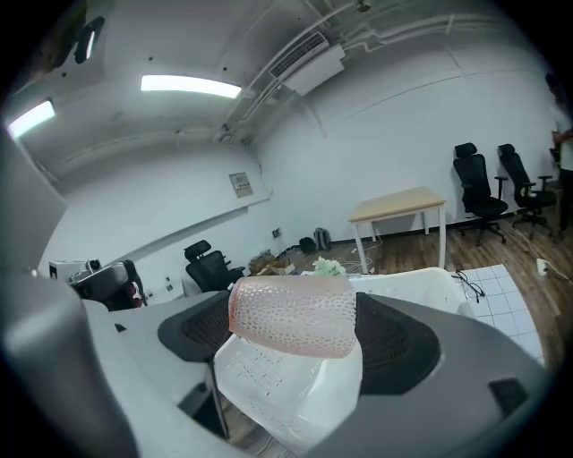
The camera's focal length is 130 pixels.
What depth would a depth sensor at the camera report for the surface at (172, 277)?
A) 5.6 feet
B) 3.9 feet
A
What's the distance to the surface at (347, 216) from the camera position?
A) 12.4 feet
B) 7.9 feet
B
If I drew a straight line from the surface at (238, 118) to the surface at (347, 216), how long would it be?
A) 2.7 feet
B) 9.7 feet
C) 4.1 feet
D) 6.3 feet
B
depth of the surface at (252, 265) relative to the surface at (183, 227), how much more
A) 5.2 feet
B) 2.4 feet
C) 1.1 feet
B
